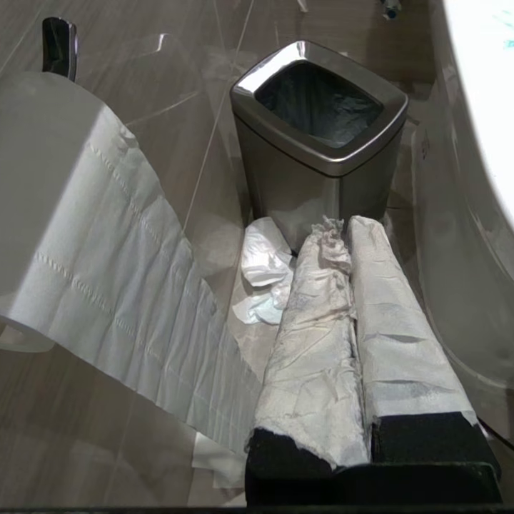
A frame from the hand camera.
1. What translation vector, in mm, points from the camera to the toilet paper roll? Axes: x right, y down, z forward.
(-101, -6, 177)
